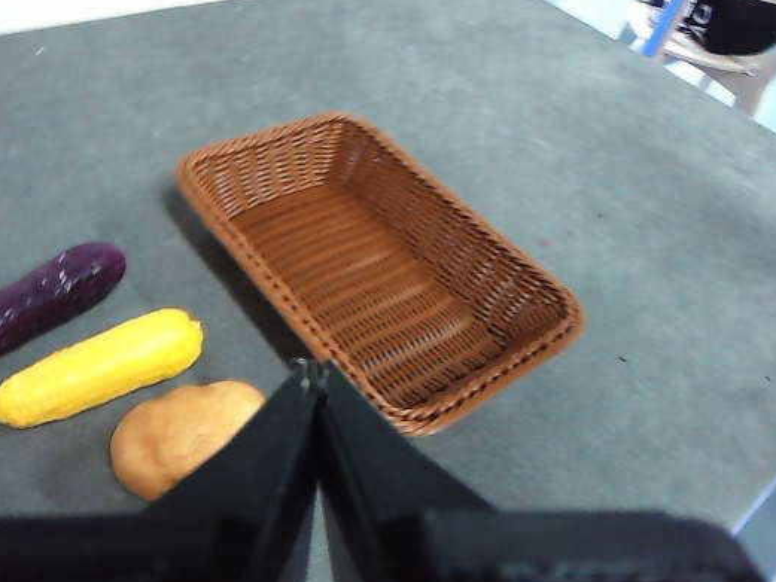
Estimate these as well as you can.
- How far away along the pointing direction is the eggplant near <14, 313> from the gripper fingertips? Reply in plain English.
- For the fingertips to be even with the eggplant near <14, 313>, the arm must advance 288 mm.
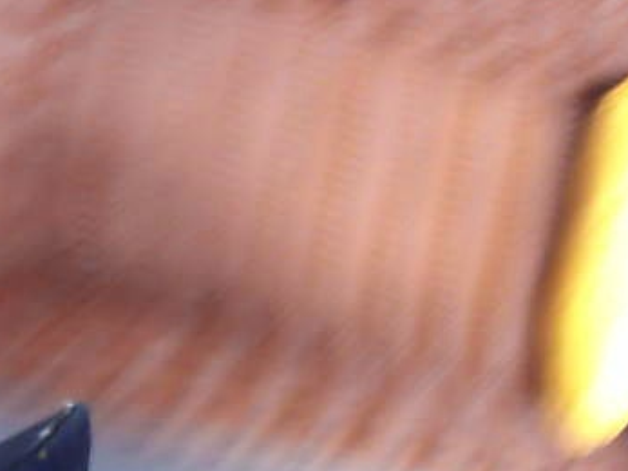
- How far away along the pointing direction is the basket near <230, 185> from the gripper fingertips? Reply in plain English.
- For the fingertips to be even with the basket near <230, 185>, the arm must advance 215 mm.
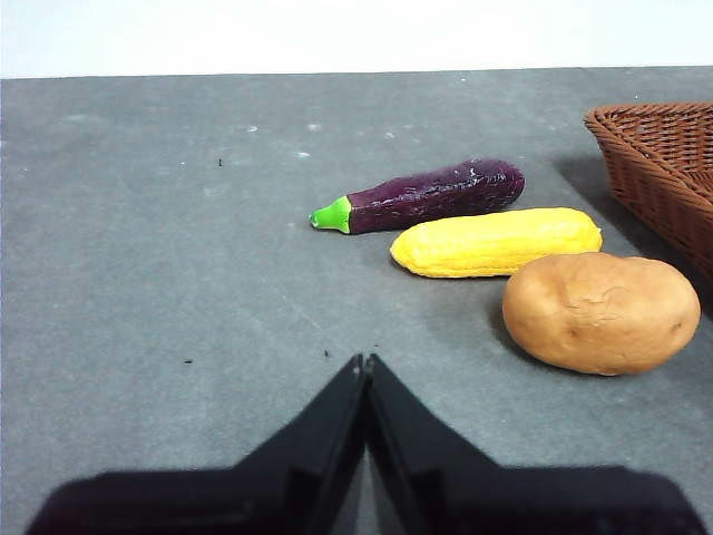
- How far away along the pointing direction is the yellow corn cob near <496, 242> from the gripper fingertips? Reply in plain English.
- For the fingertips to be even with the yellow corn cob near <496, 242>, the arm must advance 189 mm.
